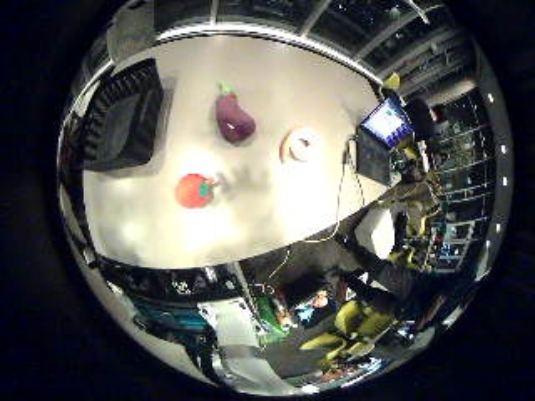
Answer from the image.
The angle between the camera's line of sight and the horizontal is 75 deg.
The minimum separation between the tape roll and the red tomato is 206 mm.
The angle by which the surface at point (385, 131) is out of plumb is 21 deg.
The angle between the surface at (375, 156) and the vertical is 89 deg.
